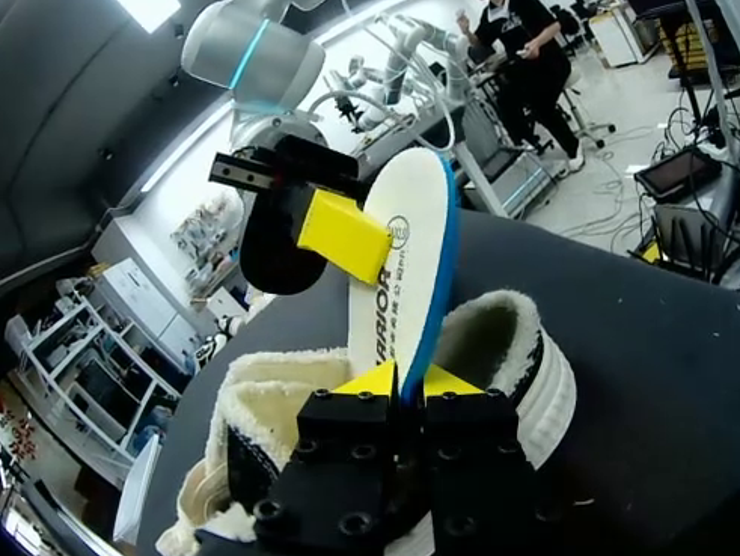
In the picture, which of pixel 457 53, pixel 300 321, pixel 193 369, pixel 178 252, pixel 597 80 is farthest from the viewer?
pixel 178 252

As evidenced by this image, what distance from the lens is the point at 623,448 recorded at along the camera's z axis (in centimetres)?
8.2

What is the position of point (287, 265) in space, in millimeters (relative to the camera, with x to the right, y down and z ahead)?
(-59, -8, 221)

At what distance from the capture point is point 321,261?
0.23 metres

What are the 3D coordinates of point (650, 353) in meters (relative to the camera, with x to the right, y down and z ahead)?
(0.122, 0.038, 0.098)

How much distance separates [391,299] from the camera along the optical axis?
0.12 m

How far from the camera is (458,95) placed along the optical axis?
1551 mm

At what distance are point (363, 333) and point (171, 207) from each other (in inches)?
196.85

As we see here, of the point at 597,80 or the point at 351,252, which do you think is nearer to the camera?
the point at 351,252

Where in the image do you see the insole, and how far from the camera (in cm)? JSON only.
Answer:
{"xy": [403, 264], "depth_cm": 11.1}

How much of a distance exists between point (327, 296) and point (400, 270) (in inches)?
13.18

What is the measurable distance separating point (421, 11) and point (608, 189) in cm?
423.2

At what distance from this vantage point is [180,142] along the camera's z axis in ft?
12.25

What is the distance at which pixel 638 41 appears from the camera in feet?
5.78

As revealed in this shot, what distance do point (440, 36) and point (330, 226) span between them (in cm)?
162.9

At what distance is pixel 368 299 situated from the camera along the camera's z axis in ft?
0.42

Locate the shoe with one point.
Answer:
(505, 348)

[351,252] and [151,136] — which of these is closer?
[351,252]

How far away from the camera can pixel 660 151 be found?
1.07 m
